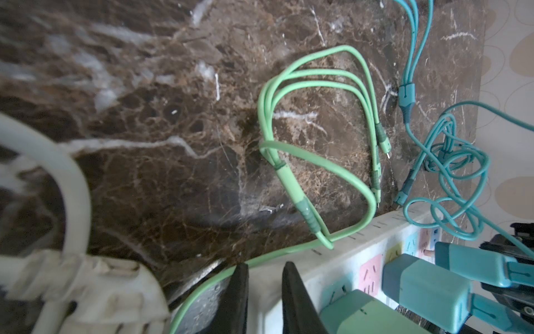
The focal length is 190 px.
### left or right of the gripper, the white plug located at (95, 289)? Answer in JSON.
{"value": "left"}

